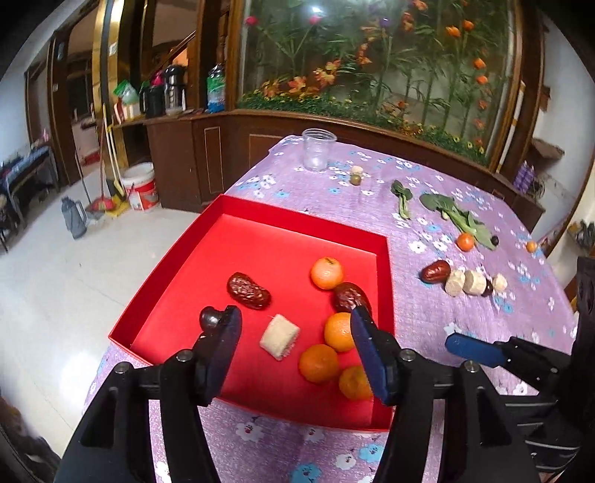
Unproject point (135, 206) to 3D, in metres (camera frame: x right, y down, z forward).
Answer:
(-1.322, -0.363, 1.515)

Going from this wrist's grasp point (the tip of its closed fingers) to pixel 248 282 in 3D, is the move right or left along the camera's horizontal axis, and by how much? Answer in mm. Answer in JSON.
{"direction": "left", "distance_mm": 45}

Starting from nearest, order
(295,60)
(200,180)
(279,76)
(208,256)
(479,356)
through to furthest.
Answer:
(479,356), (208,256), (295,60), (279,76), (200,180)

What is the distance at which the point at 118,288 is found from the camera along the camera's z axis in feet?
3.400

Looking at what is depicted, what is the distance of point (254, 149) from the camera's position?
1.358 meters

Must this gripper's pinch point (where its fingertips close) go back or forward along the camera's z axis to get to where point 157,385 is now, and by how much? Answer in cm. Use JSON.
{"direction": "back", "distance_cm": 6.9}

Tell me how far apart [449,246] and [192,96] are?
1638 mm

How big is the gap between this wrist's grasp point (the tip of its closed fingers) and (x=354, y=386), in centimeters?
8.6

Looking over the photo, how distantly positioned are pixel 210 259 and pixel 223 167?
4.580ft

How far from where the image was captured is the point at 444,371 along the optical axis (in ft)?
0.201

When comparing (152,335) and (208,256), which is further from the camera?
(208,256)

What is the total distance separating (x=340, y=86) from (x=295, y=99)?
282mm

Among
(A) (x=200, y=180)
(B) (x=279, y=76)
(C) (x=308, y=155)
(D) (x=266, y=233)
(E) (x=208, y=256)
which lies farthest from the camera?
(A) (x=200, y=180)

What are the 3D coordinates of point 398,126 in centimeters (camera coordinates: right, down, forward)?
(61.7, -75.2, 113.4)

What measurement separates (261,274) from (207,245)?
0.081m

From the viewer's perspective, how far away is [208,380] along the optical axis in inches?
2.65

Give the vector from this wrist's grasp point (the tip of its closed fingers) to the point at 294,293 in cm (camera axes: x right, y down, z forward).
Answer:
(-0.2, 1.1, 10.9)

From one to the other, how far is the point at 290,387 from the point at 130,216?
6.403 feet

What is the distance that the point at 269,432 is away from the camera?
138 mm

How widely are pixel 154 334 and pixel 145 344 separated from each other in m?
0.013

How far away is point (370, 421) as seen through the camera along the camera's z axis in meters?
0.146

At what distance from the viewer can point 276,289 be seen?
23.9 centimetres

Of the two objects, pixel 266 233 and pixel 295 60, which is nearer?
pixel 266 233

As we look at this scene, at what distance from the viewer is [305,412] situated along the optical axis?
0.492ft

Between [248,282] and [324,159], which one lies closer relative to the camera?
[248,282]

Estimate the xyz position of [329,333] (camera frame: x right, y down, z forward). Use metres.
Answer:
(0.028, 0.070, 0.185)

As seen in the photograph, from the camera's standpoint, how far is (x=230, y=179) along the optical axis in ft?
5.066
